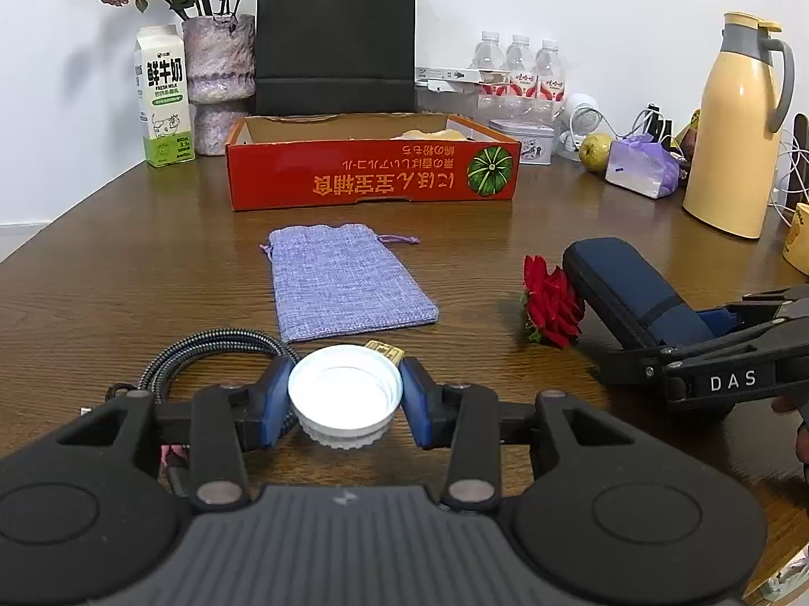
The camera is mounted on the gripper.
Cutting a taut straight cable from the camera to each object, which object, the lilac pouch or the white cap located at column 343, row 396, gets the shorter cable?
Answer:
the white cap
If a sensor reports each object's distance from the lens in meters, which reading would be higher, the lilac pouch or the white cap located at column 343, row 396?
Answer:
the lilac pouch
